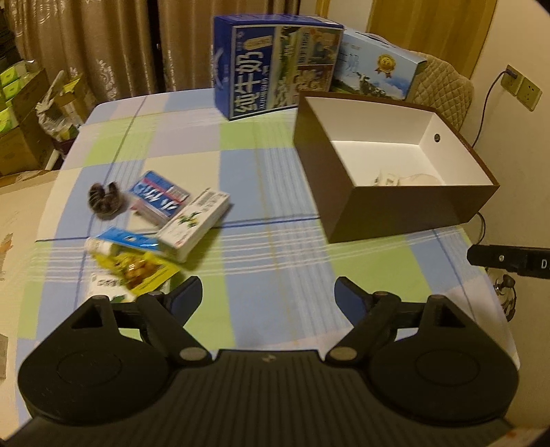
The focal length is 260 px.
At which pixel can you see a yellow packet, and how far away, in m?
(141, 271), 0.266 m

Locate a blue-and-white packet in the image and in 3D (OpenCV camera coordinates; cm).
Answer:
(158, 197), at (-14.8, -2.8, 32.3)

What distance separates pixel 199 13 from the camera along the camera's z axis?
1032 mm

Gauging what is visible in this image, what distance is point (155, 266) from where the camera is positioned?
0.283m

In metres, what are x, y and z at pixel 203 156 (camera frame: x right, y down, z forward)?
(-0.120, -0.113, 0.455)

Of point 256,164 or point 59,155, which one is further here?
point 59,155

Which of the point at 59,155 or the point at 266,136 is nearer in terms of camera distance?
the point at 266,136

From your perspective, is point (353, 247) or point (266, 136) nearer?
point (353, 247)

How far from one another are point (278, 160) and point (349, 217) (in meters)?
0.200

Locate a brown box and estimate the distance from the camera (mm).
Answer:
(405, 213), 334 mm

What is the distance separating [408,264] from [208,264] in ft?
0.981

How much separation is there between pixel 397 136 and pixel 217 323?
535 millimetres

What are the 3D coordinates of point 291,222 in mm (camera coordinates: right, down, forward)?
(34, 6, 385)

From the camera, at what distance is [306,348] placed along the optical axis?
0.271m

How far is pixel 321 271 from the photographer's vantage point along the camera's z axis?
1.111 feet

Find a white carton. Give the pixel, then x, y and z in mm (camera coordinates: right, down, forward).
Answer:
(193,228), at (-92, 12, 306)

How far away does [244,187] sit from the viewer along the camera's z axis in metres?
0.418

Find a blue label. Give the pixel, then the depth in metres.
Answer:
[121, 242], 0.308 metres

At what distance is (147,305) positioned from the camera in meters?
0.086

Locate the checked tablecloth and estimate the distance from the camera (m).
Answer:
(267, 178), 0.435 m

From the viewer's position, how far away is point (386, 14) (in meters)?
0.491

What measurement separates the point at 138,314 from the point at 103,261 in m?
0.235

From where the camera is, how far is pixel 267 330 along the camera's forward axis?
0.283m
